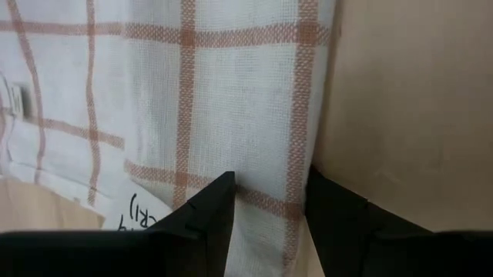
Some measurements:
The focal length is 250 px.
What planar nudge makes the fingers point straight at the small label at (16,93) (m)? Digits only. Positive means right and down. [-0.181, -0.026]
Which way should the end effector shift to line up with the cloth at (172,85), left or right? left
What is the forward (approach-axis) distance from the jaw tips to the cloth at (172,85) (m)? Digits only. 0.023
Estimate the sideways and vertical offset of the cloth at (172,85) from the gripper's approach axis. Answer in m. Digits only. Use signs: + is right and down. [-0.046, -0.040]
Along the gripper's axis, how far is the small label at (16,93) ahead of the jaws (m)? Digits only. 0.085
